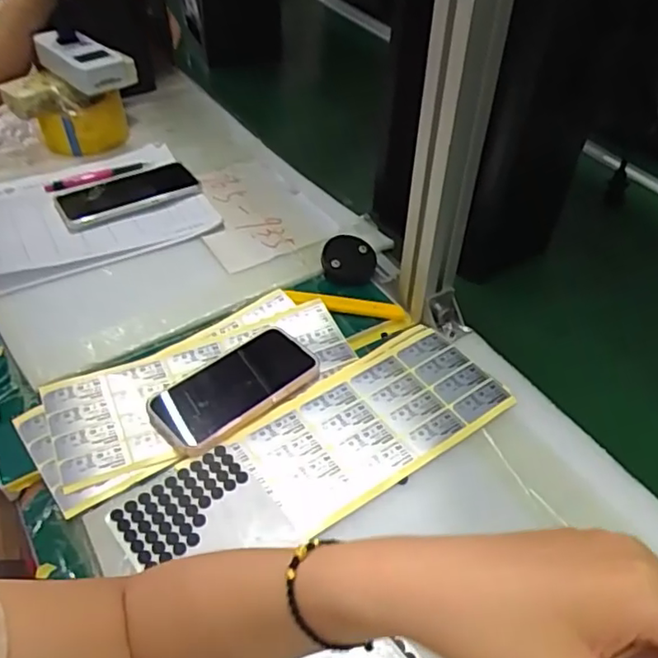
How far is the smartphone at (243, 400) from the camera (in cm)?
55.2
